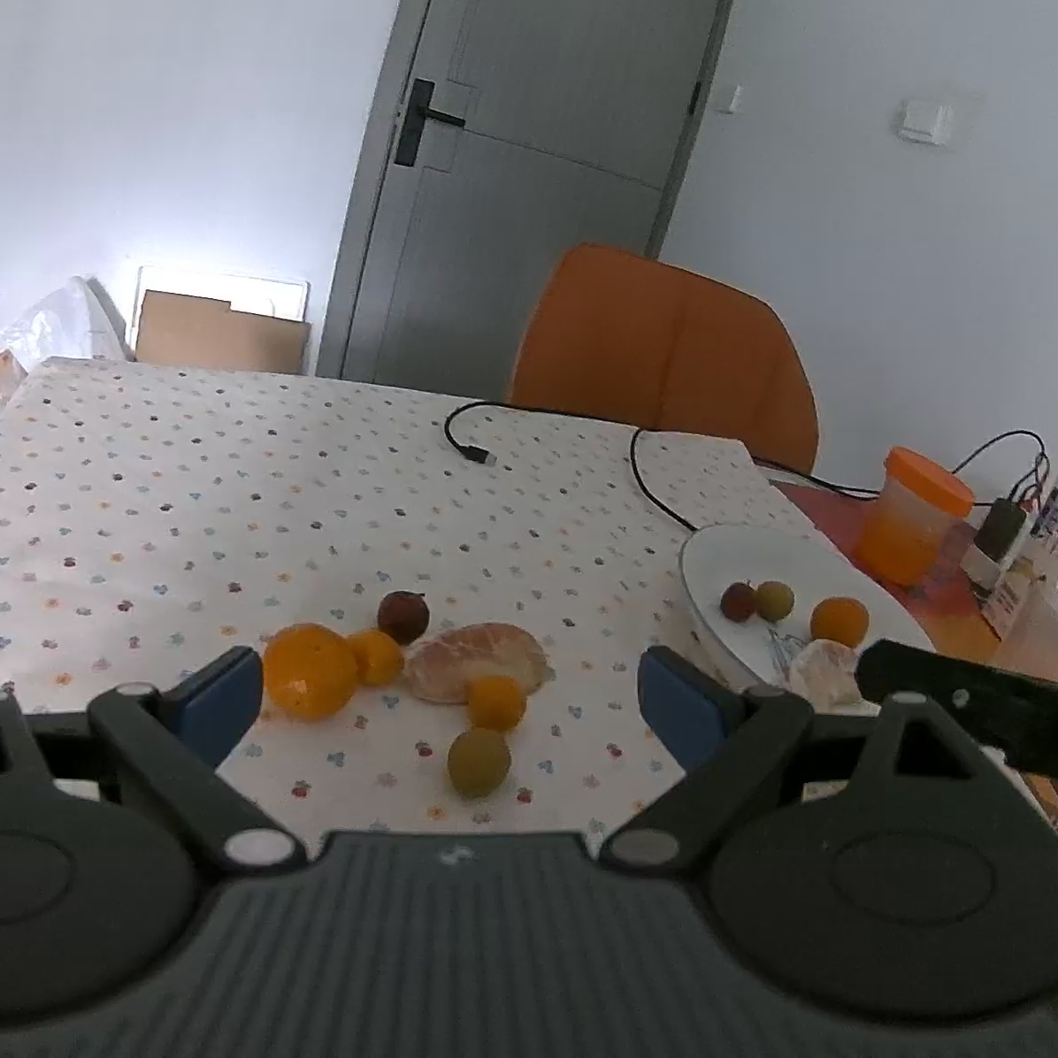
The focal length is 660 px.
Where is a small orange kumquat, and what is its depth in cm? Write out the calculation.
Location: (496, 701)
Edges: (468, 701), (526, 707)
Span in pixels = sqrt((526 - 468)^2 + (707 - 701)^2) = 58 px
Real span ≈ 2.5 cm
Distance from the camera = focal length * real span / span in pixels = 660 * 2.5 / 58 = 28.4 cm
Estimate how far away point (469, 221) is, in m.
1.646
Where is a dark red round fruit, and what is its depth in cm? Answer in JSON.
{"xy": [403, 616], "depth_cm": 31.1}
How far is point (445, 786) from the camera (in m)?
0.247
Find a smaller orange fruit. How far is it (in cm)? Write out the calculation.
Location: (374, 656)
Edges: (369, 628), (386, 685)
Span in pixels = sqrt((386 - 369)^2 + (685 - 628)^2) = 59 px
Real span ≈ 2.6 cm
Distance from the camera = focal length * real span / span in pixels = 660 * 2.6 / 59 = 29.1 cm
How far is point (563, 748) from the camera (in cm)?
27.8
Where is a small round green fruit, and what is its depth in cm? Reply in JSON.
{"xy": [479, 762], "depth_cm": 24.1}
